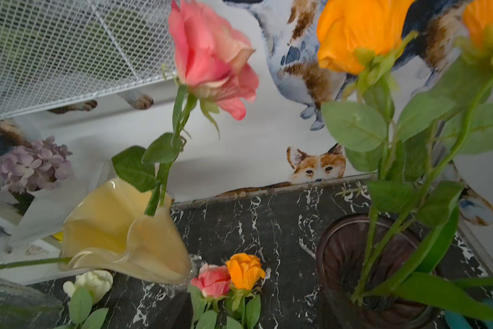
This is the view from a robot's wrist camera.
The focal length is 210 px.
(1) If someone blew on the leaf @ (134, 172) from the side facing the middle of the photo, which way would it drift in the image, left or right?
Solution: left
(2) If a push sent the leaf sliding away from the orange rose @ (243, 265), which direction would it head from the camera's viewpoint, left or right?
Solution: left
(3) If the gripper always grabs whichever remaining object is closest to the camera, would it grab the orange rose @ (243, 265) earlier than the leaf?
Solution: no
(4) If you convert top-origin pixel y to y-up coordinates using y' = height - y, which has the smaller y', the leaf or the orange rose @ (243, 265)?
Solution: the orange rose
